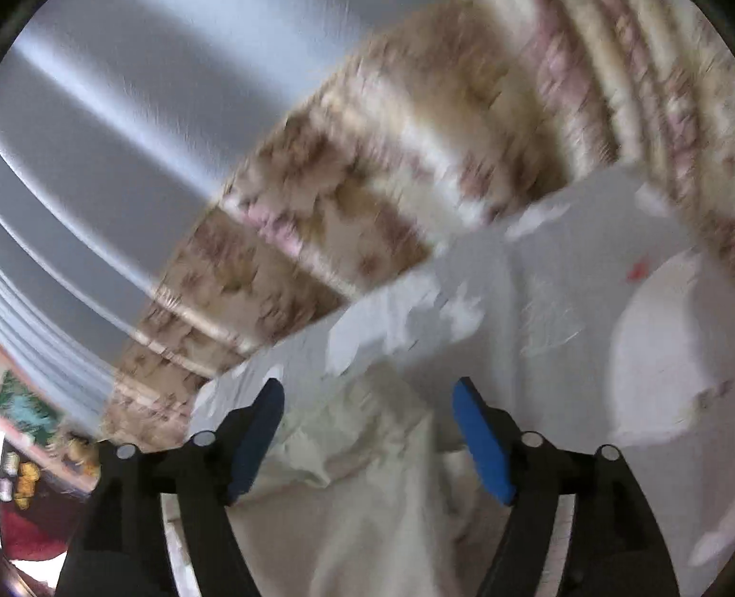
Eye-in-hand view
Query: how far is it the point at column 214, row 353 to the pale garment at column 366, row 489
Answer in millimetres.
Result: Estimated: 592 millimetres.
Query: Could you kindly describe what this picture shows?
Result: An open gripper with two black fingers reaches over a crumpled pale cloth lying on a grey and white patterned fabric, with floral and satiny grey-blue fabric behind it.
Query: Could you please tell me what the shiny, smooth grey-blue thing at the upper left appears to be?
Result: Draped satiny fabric
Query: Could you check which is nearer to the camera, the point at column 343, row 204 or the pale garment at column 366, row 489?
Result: The pale garment at column 366, row 489 is closest.
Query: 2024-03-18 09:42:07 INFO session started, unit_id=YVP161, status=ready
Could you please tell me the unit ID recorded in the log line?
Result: YVP161
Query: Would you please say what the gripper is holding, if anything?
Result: Nothing appears to be held
